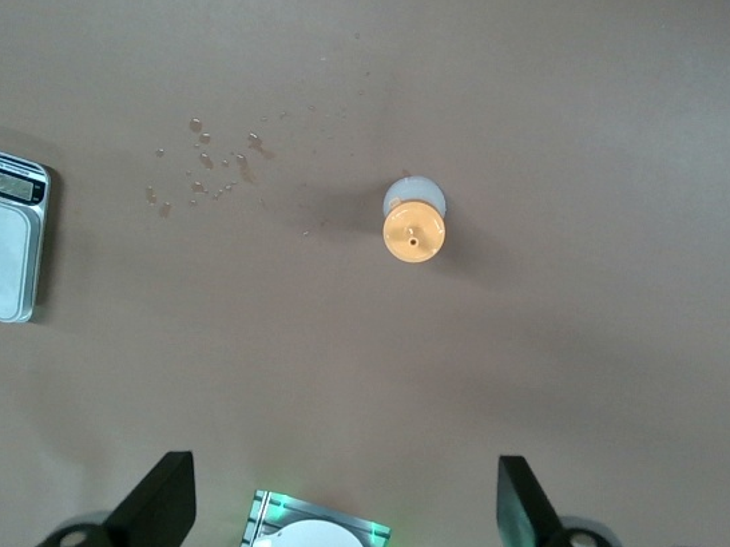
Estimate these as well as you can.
depth to the surface at x=222, y=433: 0.697 m
depth order the surface at x=387, y=142 vs the surface at x=11, y=425 - farther: The surface at x=11, y=425
estimated depth of the surface at x=492, y=393: 0.645 m
